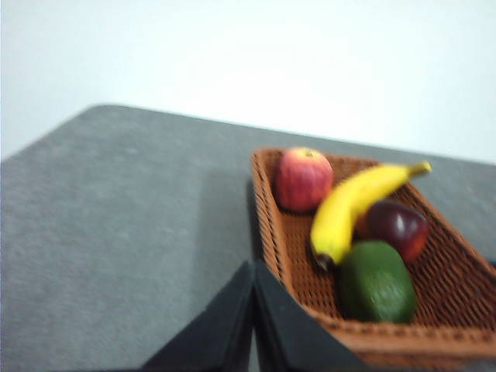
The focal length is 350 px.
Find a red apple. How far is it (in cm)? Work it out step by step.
Pixel: (304, 178)
Edges: (295, 212), (311, 149)
Size in pixels = sqrt((311 - 295)**2 + (212 - 149)**2) = 65 px
True size ~ 7.9 cm
Distance from the camera = focal length * true size / size in pixels = 350 * 7.9 / 65 = 42.5 cm
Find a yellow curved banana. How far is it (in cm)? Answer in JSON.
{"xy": [356, 206], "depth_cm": 39.0}
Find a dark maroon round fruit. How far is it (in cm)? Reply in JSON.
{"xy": [397, 228], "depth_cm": 33.5}
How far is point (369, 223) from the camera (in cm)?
35.5
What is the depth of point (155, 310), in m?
0.277
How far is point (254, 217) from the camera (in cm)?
42.5
